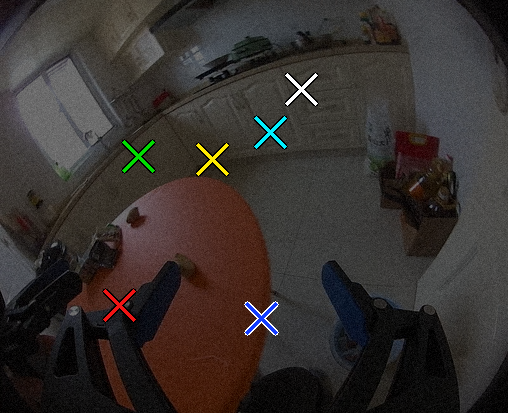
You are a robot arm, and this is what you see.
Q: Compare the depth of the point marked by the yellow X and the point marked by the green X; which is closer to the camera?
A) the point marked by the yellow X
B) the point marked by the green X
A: B) the point marked by the green X
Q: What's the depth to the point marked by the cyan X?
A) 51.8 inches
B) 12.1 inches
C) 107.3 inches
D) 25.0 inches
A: A) 51.8 inches
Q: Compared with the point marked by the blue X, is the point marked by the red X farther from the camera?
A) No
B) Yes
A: A) No
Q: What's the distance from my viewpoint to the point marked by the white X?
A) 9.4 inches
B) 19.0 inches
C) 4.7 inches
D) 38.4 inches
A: D) 38.4 inches
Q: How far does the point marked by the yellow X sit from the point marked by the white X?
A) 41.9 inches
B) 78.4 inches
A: A) 41.9 inches
